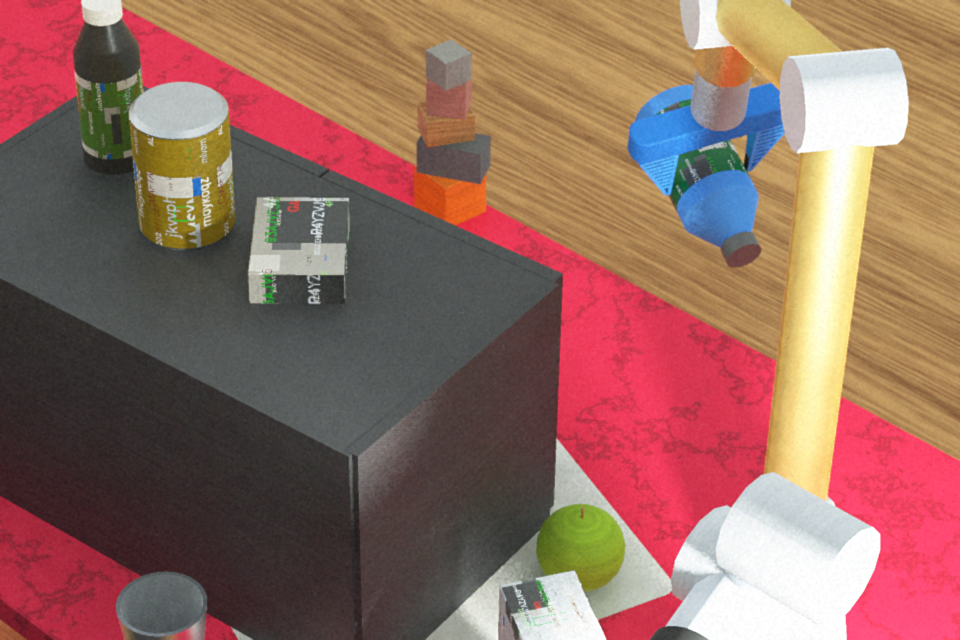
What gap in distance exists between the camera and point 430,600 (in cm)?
190.9

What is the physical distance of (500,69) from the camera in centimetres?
368.8

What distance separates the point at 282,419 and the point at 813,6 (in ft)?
7.36

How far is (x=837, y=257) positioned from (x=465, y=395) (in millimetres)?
304

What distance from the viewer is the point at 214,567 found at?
190.7 cm

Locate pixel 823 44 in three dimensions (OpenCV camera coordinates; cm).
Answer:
(22.8, -18.3, 166.5)

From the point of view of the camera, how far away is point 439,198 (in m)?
2.33

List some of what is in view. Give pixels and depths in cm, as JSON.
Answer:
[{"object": "bottle", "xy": [711, 189], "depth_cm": 198.5}]

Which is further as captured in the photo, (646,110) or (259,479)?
(646,110)

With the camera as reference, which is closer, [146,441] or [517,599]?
[517,599]

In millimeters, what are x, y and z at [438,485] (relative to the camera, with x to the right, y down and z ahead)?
(-31, 122, 1846)

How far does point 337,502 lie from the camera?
1.76m

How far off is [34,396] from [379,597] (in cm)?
32.3

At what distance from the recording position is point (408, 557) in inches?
72.88

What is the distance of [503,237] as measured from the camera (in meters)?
2.33

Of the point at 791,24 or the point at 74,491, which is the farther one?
the point at 74,491

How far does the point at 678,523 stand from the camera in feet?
6.67

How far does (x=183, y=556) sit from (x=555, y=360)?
323mm
